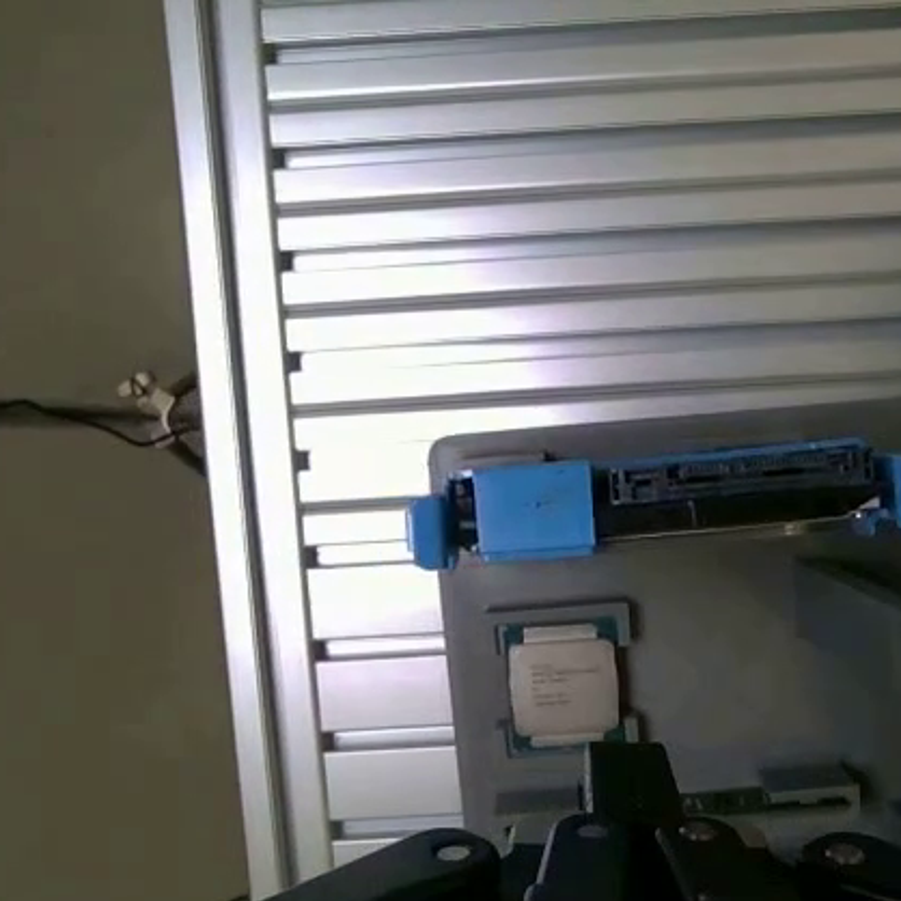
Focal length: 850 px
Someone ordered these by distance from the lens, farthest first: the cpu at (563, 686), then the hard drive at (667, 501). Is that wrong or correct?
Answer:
correct
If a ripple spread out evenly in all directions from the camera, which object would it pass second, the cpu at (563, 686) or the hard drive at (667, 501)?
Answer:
the cpu
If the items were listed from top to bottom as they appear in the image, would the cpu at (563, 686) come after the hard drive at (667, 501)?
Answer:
yes
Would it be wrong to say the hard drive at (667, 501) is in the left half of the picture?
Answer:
yes
